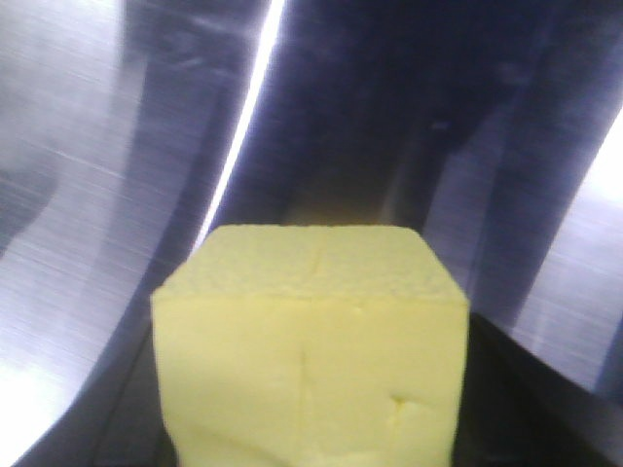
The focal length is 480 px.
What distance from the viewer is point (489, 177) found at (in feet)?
0.524

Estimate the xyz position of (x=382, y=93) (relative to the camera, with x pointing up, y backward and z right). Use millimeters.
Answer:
(37, -145, 21)

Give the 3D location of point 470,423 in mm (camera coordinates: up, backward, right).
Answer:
(-34, -80, 26)

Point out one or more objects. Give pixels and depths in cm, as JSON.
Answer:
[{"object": "block", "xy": [311, 341], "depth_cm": 7.3}]

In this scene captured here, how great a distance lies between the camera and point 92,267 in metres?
0.179

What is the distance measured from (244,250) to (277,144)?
7.7cm

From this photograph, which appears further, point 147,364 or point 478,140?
point 478,140

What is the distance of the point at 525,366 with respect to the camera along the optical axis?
8.0 cm

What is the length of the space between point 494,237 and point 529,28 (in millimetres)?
69

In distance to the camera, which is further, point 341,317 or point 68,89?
point 68,89

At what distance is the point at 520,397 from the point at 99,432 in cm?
6.2

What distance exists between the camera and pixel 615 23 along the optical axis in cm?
16.3

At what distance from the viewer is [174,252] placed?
0.166 metres

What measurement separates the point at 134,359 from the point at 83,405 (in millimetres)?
13

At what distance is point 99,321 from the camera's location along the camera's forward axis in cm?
17.7

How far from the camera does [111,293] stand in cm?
17.5

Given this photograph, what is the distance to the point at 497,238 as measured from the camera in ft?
0.563
